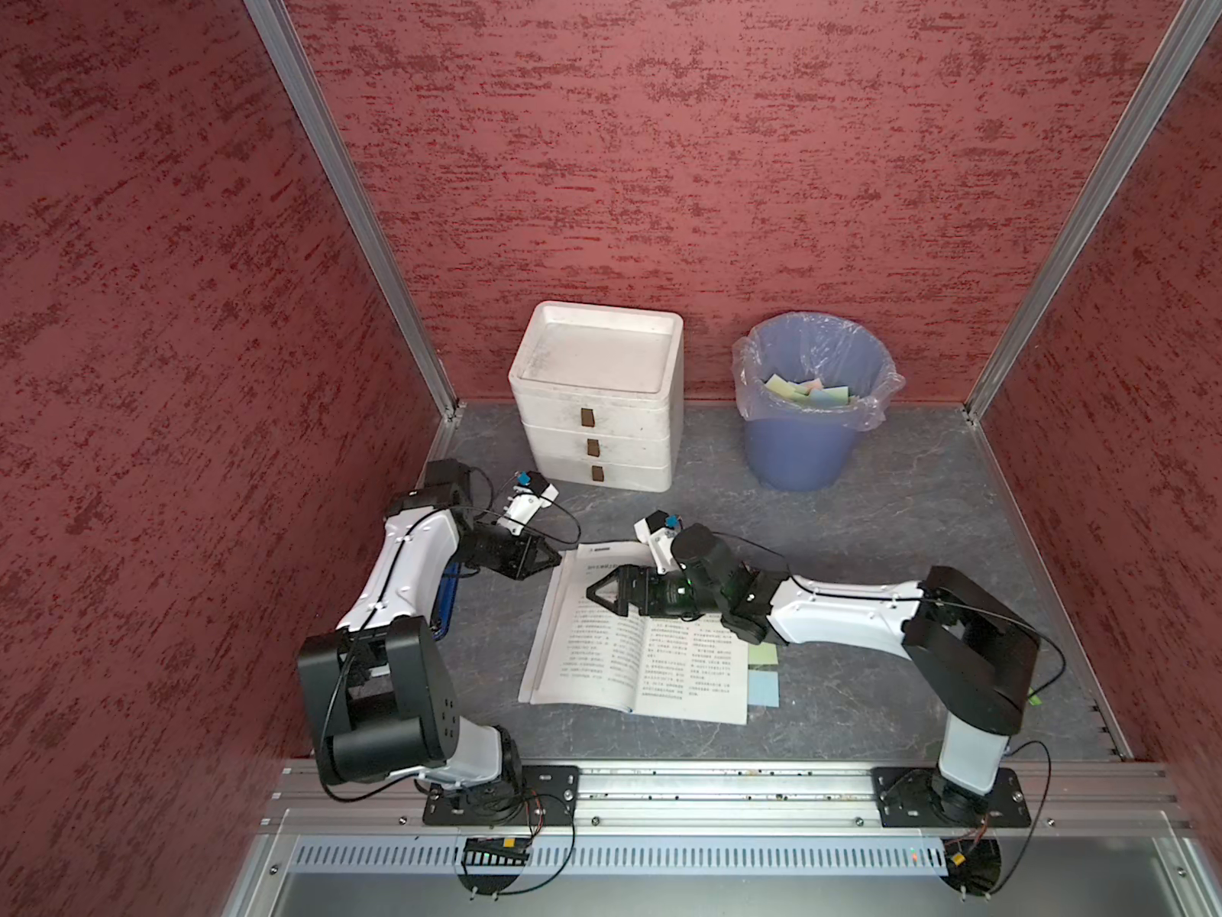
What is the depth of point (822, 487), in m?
1.085
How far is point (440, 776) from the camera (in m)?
0.526
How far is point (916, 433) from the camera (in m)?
1.182
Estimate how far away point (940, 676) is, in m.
0.483
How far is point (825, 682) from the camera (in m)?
0.855
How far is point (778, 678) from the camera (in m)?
0.861
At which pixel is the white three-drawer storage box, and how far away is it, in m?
(600, 402), 0.907 m
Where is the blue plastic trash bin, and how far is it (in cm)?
(807, 409), 84.6 cm
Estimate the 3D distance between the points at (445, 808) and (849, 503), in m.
0.811
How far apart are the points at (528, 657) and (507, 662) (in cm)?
3.3
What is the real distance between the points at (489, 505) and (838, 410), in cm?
52.8
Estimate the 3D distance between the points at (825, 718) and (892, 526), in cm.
38.1
